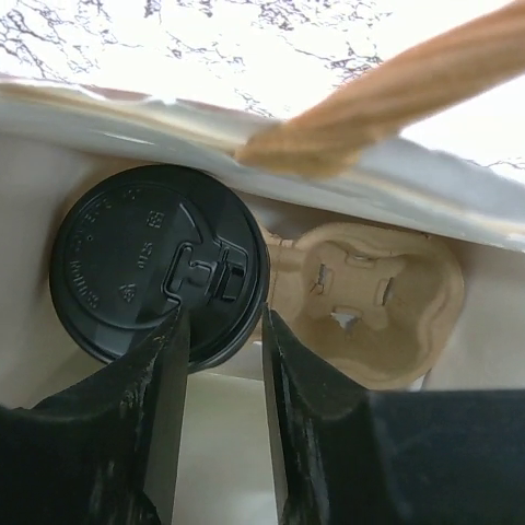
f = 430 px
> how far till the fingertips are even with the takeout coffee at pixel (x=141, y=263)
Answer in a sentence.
Along the gripper's pointing direction, the takeout coffee at pixel (x=141, y=263) lies ahead of the fingertips by 3.1 centimetres.
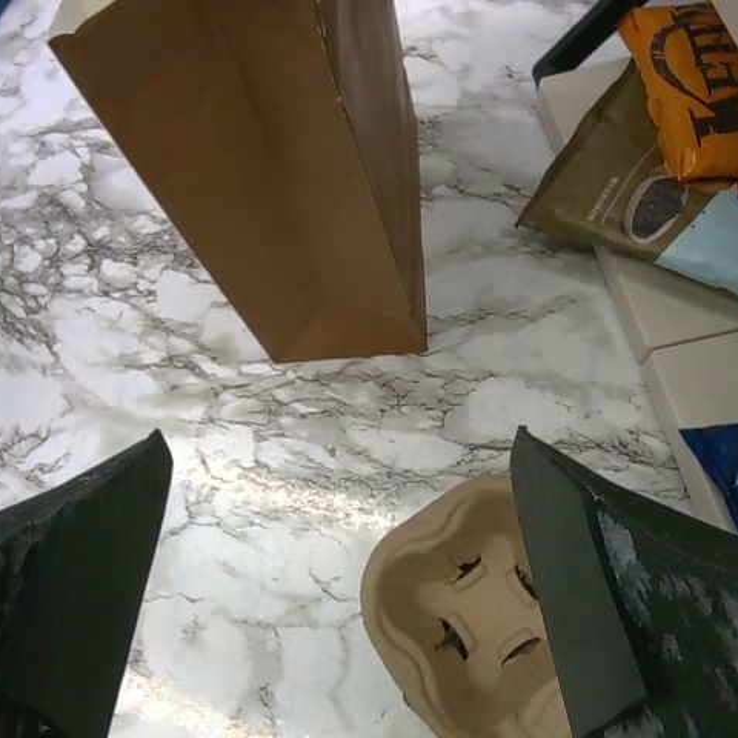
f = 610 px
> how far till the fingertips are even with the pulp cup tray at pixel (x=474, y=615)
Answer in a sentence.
Along the gripper's pointing direction, the pulp cup tray at pixel (x=474, y=615) lies ahead of the fingertips by 1.9 centimetres.
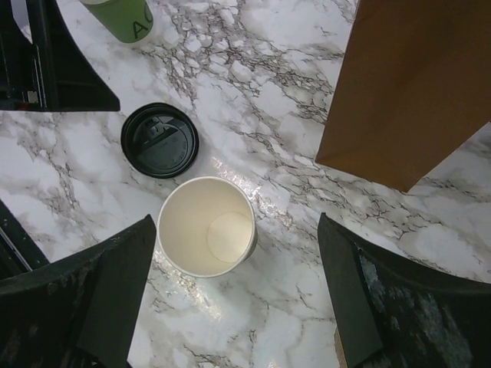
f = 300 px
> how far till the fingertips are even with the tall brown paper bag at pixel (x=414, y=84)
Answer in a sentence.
Along the gripper's pointing direction, the tall brown paper bag at pixel (x=414, y=84) lies ahead of the fingertips by 10.5 centimetres.
